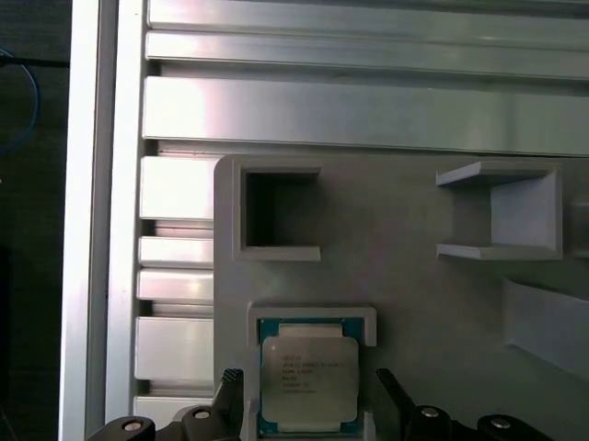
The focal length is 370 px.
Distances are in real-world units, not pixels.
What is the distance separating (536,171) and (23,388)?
132.5 cm

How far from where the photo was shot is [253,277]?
0.572ft

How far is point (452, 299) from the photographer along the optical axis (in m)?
0.18

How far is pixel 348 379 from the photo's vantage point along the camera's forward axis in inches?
6.31

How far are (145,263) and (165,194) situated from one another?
3.6 cm

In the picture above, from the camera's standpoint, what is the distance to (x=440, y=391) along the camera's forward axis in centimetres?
17.7

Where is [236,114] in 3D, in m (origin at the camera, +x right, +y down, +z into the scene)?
(-0.029, -0.055, 0.180)

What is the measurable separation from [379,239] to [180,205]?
0.324ft

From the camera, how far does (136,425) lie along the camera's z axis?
98 millimetres

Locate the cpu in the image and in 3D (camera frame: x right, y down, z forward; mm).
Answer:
(309,367), at (6, 63, 159)

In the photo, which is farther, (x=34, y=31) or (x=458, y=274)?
(x=34, y=31)

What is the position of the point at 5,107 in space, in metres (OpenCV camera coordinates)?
(-0.819, -0.335, 1.019)

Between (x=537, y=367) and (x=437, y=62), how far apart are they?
0.16m

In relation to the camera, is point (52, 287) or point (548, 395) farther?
point (52, 287)

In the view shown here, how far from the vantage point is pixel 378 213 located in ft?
0.58

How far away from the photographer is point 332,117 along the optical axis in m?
0.18

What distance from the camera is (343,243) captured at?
0.576 ft
